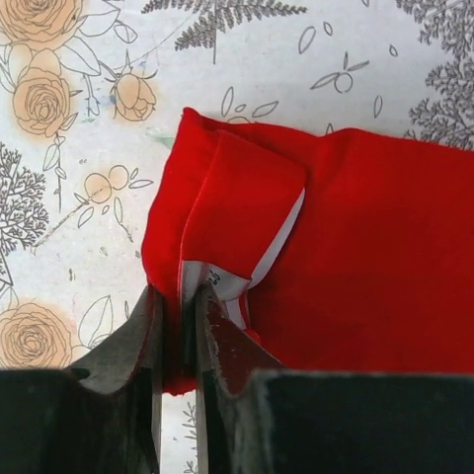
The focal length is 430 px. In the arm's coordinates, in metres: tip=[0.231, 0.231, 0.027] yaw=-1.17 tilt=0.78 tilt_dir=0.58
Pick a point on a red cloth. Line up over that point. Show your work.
Red cloth: pixel (407, 285)
Spot straight below the gripper: (191, 279)
Offset right in the image ≈ 0.077 m
Offset up in the image ≈ 0.003 m
Image right, in the arm's axes = (cos(yaw), sin(yaw)) = (cos(-1.17), sin(-1.17)) = (0.390, -0.921)
Image up, in the arm's axes = (-sin(yaw), cos(yaw)) = (0.921, 0.390)
Move = offset right · image right + offset up · image up = 0.077 · (0.390, -0.921) + 0.003 · (0.921, 0.390) = (0.033, -0.070) m
New position = tip + move = (0.231, 0.231) + (0.033, -0.070) = (0.264, 0.161) m
Length of the move = √(0.033² + (-0.070)²) = 0.077 m
Already lined up (within 0.02 m)? 0.077 ≥ 0.02, so no
